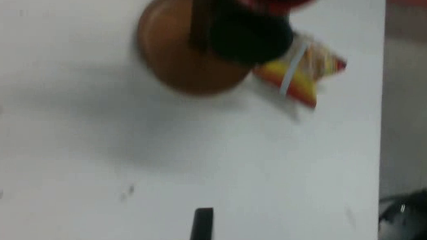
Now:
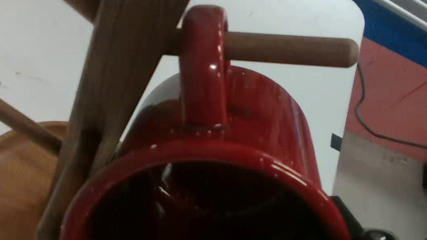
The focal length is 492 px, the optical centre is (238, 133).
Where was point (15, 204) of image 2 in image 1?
[171, 41]
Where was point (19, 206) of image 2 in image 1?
[174, 42]
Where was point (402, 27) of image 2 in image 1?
out of view
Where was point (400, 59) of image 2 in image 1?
out of view
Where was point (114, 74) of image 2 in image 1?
out of view
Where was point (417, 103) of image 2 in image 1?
out of view
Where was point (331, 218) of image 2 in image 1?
out of view
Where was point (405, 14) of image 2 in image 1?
out of view
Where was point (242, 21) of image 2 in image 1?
out of view
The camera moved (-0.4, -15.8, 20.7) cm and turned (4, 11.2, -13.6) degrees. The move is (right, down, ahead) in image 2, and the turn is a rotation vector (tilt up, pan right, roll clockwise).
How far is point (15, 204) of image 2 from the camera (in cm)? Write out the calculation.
Same point in image 1: (171, 41)
Lens distortion: small
With the camera's turn undone = (171, 41) rotated by (-4, -11.2, 13.6) degrees = (92, 48)
Disparity in y = 48 - 204 = -156 px
Pixels from centre = 48 - 133 = -85 px
Depth = (focal length × move down - pixels from centre × move ahead) / disparity = (492 × (-15.8) - (-85) × 20.7) / (-156) = (-7773.6 - (-1759.5)) / (-156) = -6014.1 / (-156) = 38.6 cm
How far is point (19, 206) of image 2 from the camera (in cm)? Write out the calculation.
Same point in image 1: (174, 42)
Lens distortion: small
With the camera's turn undone = (174, 42) rotated by (-4, -11.2, 13.6) degrees = (95, 49)
Disparity in y = 49 - 206 = -157 px
Pixels from centre = 49 - 133 = -84 px
Depth = (focal length × move down - pixels from centre × move ahead) / disparity = (492 × (-15.8) - (-84) × 20.7) / (-157) = (-7773.6 - (-1738.8)) / (-157) = -6034.8 / (-157) = 38.4 cm
